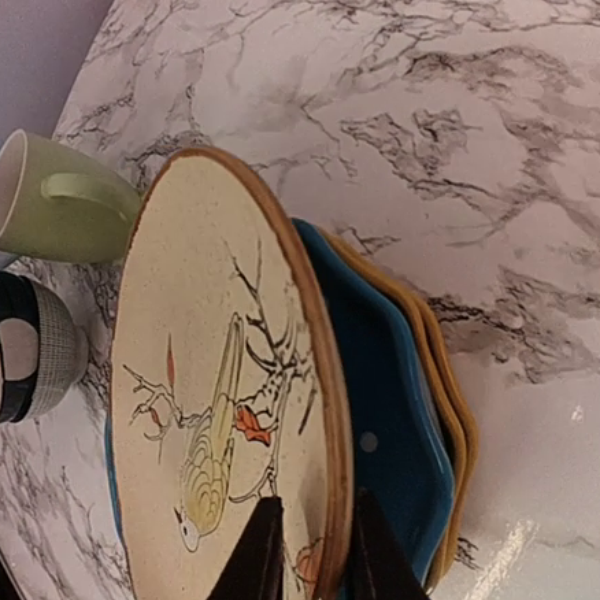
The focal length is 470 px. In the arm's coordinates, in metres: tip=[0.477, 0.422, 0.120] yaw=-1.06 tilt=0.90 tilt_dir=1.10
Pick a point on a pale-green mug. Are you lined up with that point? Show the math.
Pale-green mug: at (54, 204)
Spot straight below the gripper: (307, 516)
Gap right in the image: about -0.202 m
Gap up in the image: about 0.135 m
Image right, in the arm's axes = (cos(yaw), sin(yaw)) = (cos(-1.06), sin(-1.06)) = (0.489, -0.872)
Image up, in the arm's axes = (-sin(yaw), cos(yaw)) = (0.872, 0.489)
Move = gap right * image right + gap up * image up = -0.202 * (0.489, -0.872) + 0.135 * (0.872, 0.489) = (0.019, 0.242) m
Target = tip + move = (0.477, 0.422) + (0.019, 0.242) = (0.496, 0.664) m
Distance to move = sqrt(0.019^2 + 0.242^2) = 0.243 m
Lined up (within 0.02 m)? 0.243 >= 0.02, so no
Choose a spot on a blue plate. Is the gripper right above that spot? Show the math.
Blue plate: at (400, 458)
Spot straight below the gripper: (307, 516)
Gap right in the image: about 0.006 m
Gap up in the image: about 0.008 m
Image right, in the arm's axes = (cos(yaw), sin(yaw)) = (cos(-1.06), sin(-1.06)) = (0.489, -0.872)
Image up, in the arm's axes = (-sin(yaw), cos(yaw)) = (0.872, 0.489)
Move = gap right * image right + gap up * image up = 0.006 * (0.489, -0.872) + 0.008 * (0.872, 0.489) = (0.010, -0.001) m
Target = tip + move = (0.477, 0.422) + (0.010, -0.001) = (0.487, 0.421) m
Distance to move = sqrt(0.010^2 + (-0.001)^2) = 0.010 m
Lined up (within 0.02 m)? 0.010 < 0.02, so yes
